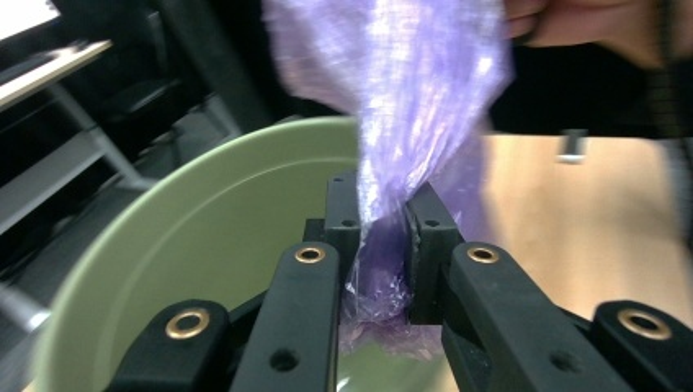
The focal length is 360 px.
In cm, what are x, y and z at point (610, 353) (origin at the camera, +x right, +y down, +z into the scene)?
(4.2, 2.5, 5.7)

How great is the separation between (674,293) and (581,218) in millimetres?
96

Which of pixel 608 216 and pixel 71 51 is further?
pixel 71 51

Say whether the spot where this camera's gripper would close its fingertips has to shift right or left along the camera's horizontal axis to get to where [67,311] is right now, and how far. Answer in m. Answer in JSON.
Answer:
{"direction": "left", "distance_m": 0.153}

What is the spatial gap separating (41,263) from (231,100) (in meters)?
1.216

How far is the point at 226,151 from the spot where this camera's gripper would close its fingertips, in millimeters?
176

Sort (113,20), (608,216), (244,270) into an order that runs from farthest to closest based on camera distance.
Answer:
(113,20) > (608,216) > (244,270)

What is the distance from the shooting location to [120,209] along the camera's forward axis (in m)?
1.825

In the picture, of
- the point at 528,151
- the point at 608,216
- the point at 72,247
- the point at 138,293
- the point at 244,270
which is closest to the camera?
the point at 138,293

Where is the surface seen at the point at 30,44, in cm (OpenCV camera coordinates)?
(-145.8, -69.8, 162.6)

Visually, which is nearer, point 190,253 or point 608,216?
point 190,253

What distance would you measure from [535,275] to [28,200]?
2.035m

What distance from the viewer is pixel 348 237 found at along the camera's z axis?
0.084 metres

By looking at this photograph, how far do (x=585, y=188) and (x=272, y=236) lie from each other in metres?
0.337

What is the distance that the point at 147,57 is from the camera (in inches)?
82.50

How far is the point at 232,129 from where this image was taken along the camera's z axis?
218.5 centimetres

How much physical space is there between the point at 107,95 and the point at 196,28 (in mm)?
1022

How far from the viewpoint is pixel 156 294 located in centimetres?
23.3

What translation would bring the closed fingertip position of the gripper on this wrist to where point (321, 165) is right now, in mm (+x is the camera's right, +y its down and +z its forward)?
(-28, -30, 151)

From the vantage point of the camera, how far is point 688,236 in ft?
1.041

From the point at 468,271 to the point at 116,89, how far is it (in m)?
2.417

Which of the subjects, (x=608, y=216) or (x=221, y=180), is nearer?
(x=221, y=180)

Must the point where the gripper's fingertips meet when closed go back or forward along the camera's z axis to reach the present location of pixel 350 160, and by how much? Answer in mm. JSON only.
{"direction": "forward", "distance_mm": 139}

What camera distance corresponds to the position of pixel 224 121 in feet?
7.562

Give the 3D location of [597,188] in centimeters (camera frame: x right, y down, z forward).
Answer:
(27.1, -0.8, 38.0)

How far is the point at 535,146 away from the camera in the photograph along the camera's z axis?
451 mm

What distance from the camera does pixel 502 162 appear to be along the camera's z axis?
1.463 ft
